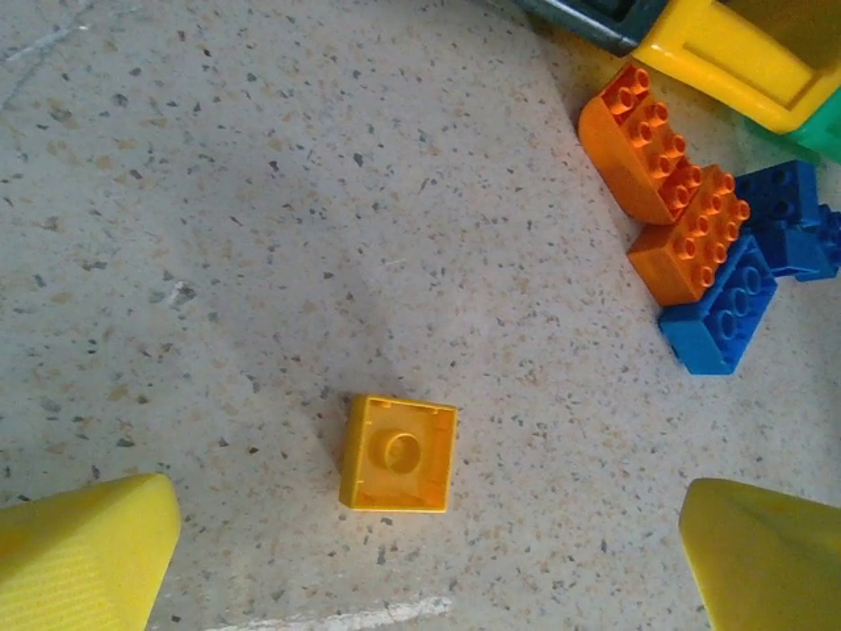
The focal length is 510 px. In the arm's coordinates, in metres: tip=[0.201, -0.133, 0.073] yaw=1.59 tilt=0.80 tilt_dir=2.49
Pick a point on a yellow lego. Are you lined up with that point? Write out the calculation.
Yellow lego: pixel (401, 441)
Spot straight below the gripper: (308, 456)
Error right in the picture: about 0.024 m
Error up in the picture: about 0.005 m
Picture right, in the arm's axes = (cos(yaw), sin(yaw)) = (cos(1.59), sin(1.59)) = (-0.019, 1.000)
Picture up, in the arm's axes = (-sin(yaw), cos(yaw)) = (-1.000, -0.019)
Move = error right * picture right + error up * picture up = 0.024 * (-0.019, 1.000) + 0.005 * (-1.000, -0.019) = (-0.005, 0.024) m
New position = tip + move = (0.201, -0.133) + (-0.005, 0.024) = (0.196, -0.109) m
Distance to move = sqrt((-0.005)^2 + 0.024^2) = 0.025 m
Lined up (within 0.02 m)? 0.025 >= 0.02, so no
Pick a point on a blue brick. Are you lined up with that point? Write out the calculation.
Blue brick: pixel (707, 331)
Spot straight below the gripper: (308, 456)
Error right in the picture: about 0.163 m
Error up in the picture: about 0.042 m
Picture right, in the arm's axes = (cos(yaw), sin(yaw)) = (cos(1.59), sin(1.59)) = (-0.019, 1.000)
Picture up, in the arm's axes = (-sin(yaw), cos(yaw)) = (-1.000, -0.019)
Move = error right * picture right + error up * picture up = 0.163 * (-0.019, 1.000) + 0.042 * (-1.000, -0.019) = (-0.045, 0.162) m
New position = tip + move = (0.201, -0.133) + (-0.045, 0.162) = (0.156, 0.029) m
Distance to move = sqrt((-0.045)^2 + 0.162^2) = 0.168 m
Lined up (within 0.02 m)? 0.168 >= 0.02, so no
